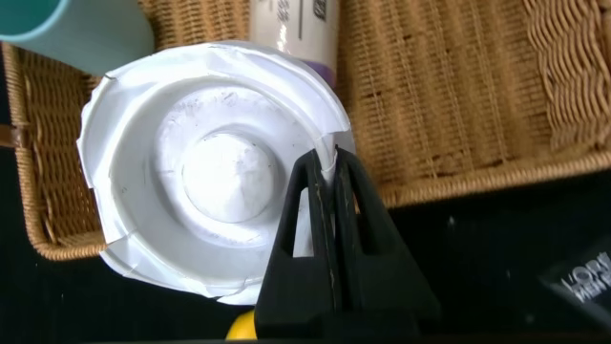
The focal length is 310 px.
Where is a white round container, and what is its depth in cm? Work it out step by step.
Position in the image: (206, 115)
Edge pixels: (123, 275), (270, 48)
Span in the image = √((270 - 123)² + (275 - 48)²) = 270 px
True span ≈ 10.7 cm
Depth = focal length × true span / span in the image = 310 × 10.7 / 270 = 12.3 cm
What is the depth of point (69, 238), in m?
0.241
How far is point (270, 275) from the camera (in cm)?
7.4
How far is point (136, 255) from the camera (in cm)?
12.4
